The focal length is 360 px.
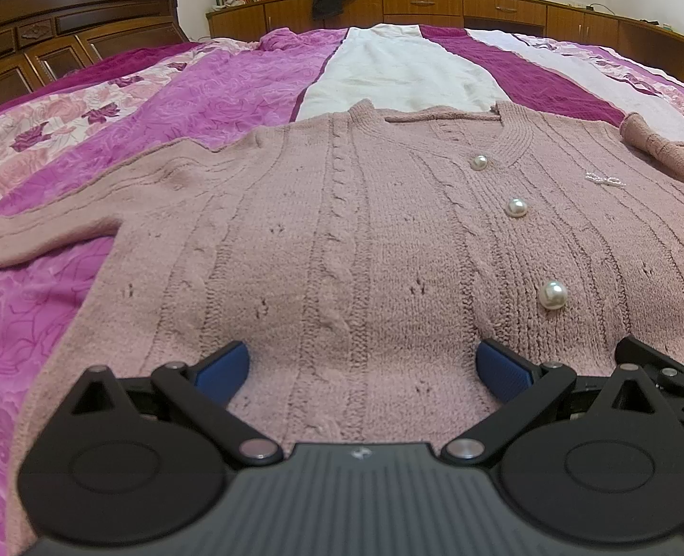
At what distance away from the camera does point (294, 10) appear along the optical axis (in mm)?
1818

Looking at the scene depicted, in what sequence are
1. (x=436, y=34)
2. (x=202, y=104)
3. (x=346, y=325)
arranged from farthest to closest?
(x=436, y=34)
(x=202, y=104)
(x=346, y=325)

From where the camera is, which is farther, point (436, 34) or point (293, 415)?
point (436, 34)

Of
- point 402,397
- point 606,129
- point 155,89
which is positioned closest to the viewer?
point 402,397

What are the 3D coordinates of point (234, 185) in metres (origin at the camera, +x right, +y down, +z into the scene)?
(-0.081, -0.068, 0.251)

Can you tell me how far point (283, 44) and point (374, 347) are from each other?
4.095 feet

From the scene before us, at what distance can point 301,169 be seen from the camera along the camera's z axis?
0.886 ft

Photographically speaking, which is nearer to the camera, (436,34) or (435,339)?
(435,339)

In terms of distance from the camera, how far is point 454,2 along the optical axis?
1706 millimetres

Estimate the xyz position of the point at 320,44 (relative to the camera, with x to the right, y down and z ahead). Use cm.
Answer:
(-8.5, -79.8, 102.5)

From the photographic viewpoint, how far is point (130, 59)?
2.861 feet

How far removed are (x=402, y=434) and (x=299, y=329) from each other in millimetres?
62

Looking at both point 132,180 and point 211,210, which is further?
point 132,180

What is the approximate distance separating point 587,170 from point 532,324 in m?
0.19

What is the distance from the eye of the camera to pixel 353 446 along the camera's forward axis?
6.2cm

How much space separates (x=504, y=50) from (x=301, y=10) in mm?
1733

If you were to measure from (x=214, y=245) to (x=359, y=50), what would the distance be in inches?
31.78

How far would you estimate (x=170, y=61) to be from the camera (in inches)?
35.42

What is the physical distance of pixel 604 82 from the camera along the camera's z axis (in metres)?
0.49

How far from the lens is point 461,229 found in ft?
0.60

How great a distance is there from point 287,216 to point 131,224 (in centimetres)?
10.1

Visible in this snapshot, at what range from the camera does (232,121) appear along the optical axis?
1.350ft

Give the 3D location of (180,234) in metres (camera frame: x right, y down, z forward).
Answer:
(-0.097, -0.025, 0.195)
